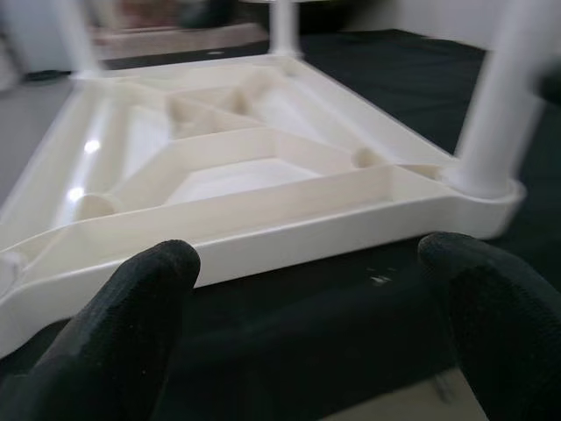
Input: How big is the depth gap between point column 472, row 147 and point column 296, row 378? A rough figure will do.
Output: by 53 millimeters
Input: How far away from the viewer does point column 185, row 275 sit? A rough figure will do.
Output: It's about 91 millimeters away.
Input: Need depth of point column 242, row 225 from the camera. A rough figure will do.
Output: Point column 242, row 225 sits about 251 millimeters away.
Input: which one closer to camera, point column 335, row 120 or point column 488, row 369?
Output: Point column 488, row 369 is closer to the camera.
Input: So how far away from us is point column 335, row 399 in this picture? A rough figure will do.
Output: Estimated at 220 millimeters.
